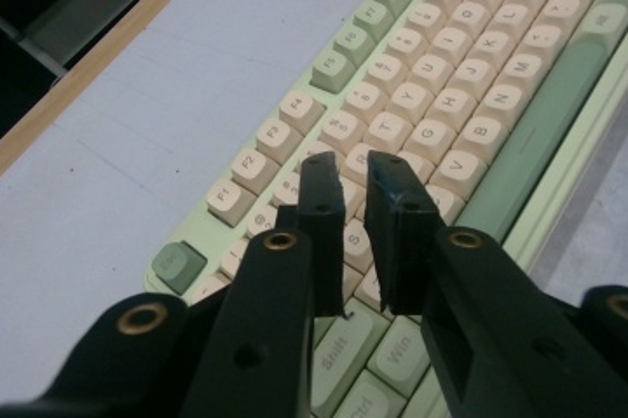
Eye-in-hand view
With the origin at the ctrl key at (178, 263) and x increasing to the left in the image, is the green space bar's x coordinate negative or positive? negative
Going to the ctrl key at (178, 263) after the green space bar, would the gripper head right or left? left
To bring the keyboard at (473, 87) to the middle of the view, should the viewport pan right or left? right
